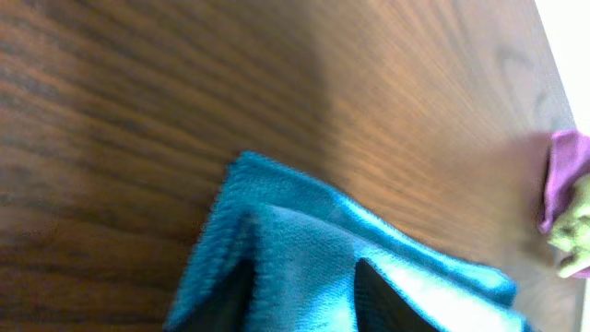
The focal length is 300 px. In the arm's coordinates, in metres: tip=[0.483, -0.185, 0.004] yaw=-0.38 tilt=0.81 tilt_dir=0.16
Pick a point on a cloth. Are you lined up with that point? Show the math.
Cloth: pixel (288, 224)
Spot straight below the gripper: (293, 272)
Gap right in the image ≈ 0.000 m
Gap up in the image ≈ 0.015 m
Image right, in the arm's axes = (cos(yaw), sin(yaw)) = (cos(-0.38), sin(-0.38)) = (0.929, -0.371)
Image up, in the arm's axes = (-sin(yaw), cos(yaw)) = (0.371, 0.929)
Move = gap right × image right + gap up × image up = 0.000 × (0.929, -0.371) + 0.015 × (0.371, 0.929) = (0.006, 0.014) m
Goal = tip + move = (0.483, -0.185) + (0.006, 0.014) = (0.489, -0.171) m
Length of the move = √(0.006² + 0.014²) = 0.015 m
Lined up (within 0.02 m)? 0.015 < 0.02, so yes
